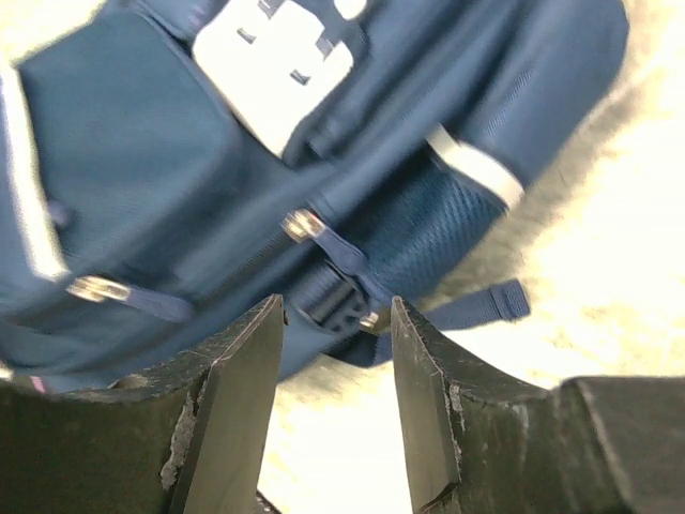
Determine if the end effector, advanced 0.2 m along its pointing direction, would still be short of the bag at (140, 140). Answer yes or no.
No
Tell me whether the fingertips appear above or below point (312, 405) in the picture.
Above
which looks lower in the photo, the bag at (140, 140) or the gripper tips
The gripper tips
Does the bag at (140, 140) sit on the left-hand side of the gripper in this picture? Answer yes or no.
Yes
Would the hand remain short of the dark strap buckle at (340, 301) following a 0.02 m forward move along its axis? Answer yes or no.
Yes
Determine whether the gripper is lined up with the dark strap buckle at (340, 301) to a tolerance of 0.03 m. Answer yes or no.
No
